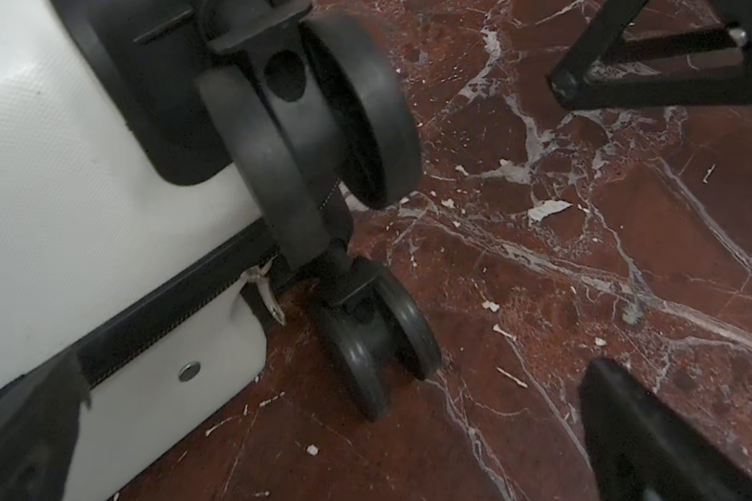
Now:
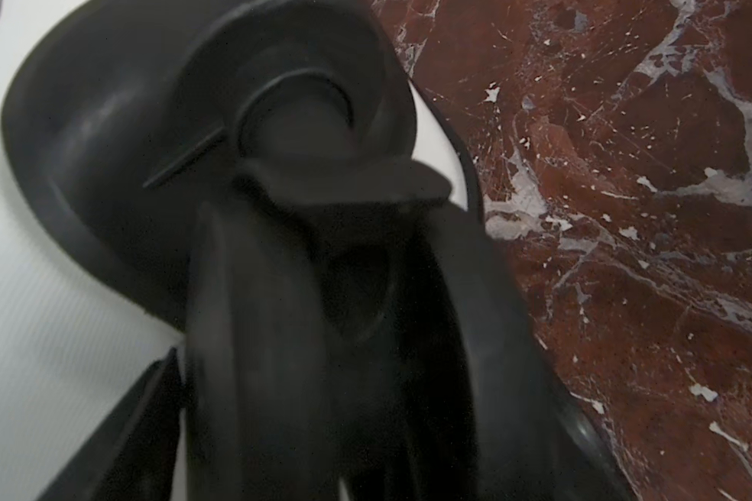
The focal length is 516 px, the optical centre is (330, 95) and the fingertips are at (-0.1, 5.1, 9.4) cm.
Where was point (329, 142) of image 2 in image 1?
[265, 12]
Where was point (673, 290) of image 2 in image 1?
[475, 240]
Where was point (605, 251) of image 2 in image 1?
[431, 216]
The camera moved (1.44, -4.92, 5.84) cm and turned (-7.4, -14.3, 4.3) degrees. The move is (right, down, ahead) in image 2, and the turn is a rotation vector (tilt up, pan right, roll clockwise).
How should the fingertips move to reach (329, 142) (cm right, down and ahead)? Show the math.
Match in image 1: (265, 12)
Lens distortion: small
Corrected for the turn = (265, 12) rotated by (7.4, 14.3, -4.3) degrees = (386, -58)
Disparity in y = -58 − 142 = -200 px
Pixels from centre = -58 − 95 = -153 px
Depth = (focal length × move down − pixels from centre × move ahead) / disparity = (516 × (-4.92) − (-153) × 5.84) / (-200) = (-2538.72 − (-893.52)) / (-200) = -1645.2 / (-200) = 8.2 cm
Right of the camera = (x − centre x) × depth / focal length = (329 − 330) × 8.2 / 516 = 0.0 cm
Down from the camera = (y − centre y) × depth / focal length = (142 − 95) × 8.2 / 516 = 0.7 cm
From the fingertips = (right, down, depth) − fingertips = (0.0, 0.7, 8.2) − (-0.1, 5.1, 9.4) = (0.1, -4.4, -1.2) cm
Between the fingers? no
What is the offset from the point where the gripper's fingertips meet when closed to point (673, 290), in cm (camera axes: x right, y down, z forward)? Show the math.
Match in image 1: (475, 240)
Lens distortion: small
Corrected for the turn = (475, 240) rotated by (7.4, 14.3, -4.3) degrees = (631, 165)
Disparity in y = 165 − 290 = -125 px
Pixels from centre = 165 − 95 = 70 px
Depth = (focal length × move down − pixels from centre × move ahead) / disparity = (516 × (-4.92) − 70 × 5.84) / (-125) = (-2538.72 − 408.8) / (-125) = -2947.52 / (-125) = 23.6 cm
Right of the camera ≈ 15.8 cm
Down from the camera ≈ 8.4 cm
From the fingertips = (right, down, depth) − fingertips = (15.8, 8.4, 23.6) − (-0.1, 5.1, 9.4) = (15.9, 3.3, 14.2) cm
Between the fingers? no
